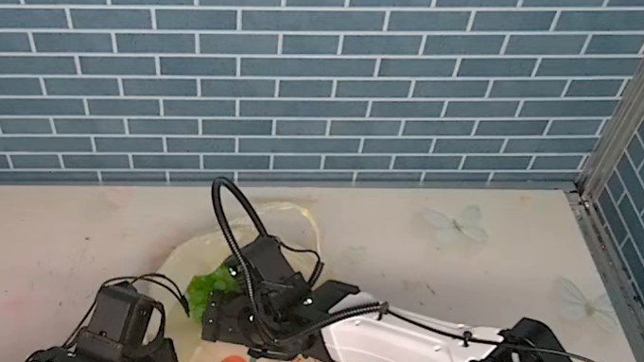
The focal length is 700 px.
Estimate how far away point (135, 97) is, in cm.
112.3
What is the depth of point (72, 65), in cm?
107.9
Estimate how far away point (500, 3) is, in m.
1.004
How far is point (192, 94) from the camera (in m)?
1.120
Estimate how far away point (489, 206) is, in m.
1.229
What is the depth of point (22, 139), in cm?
119.3
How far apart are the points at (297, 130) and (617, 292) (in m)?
0.585
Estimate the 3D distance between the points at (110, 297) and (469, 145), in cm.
75.2
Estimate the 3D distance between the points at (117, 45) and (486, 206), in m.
0.686
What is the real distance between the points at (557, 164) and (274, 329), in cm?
77.5
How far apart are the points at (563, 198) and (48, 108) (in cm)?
90.1
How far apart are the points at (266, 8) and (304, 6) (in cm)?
5.5
